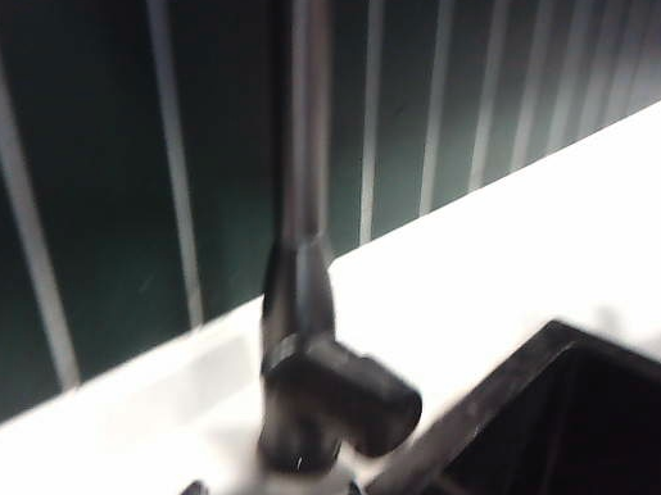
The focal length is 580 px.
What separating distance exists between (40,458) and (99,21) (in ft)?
0.706

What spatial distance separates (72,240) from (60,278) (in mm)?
20

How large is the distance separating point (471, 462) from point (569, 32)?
44.5 centimetres

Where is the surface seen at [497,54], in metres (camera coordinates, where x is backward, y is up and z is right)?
(-0.508, 0.165, 0.143)

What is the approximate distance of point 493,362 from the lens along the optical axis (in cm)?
42.5

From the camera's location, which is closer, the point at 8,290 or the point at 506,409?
the point at 8,290

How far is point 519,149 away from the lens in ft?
1.963

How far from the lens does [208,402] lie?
367mm

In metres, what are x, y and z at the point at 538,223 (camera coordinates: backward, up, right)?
(-0.626, 0.025, 0.223)

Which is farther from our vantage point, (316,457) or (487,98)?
(487,98)

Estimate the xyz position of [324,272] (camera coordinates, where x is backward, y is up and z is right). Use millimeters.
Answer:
(-282, -12, -3)

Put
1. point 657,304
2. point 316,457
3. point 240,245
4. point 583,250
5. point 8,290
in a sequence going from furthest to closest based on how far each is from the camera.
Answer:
point 583,250 → point 657,304 → point 240,245 → point 316,457 → point 8,290

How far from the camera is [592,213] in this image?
648 millimetres

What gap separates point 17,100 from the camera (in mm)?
247

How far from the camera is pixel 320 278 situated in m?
0.281

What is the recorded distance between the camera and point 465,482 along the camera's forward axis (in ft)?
1.189

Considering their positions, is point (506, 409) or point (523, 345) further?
point (523, 345)

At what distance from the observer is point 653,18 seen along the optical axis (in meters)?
0.754

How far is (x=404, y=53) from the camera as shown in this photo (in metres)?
0.422

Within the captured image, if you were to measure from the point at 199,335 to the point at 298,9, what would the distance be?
208mm

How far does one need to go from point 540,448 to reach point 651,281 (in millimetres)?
188

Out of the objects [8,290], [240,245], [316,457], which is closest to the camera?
[8,290]

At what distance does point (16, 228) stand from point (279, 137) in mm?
125
